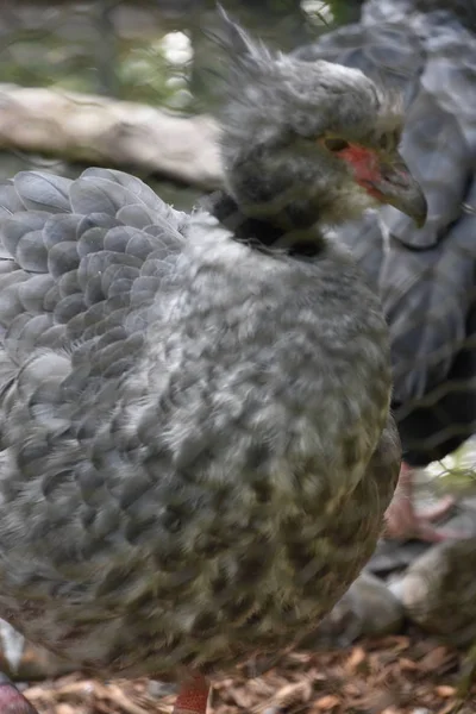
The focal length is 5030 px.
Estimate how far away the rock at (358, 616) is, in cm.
309.9
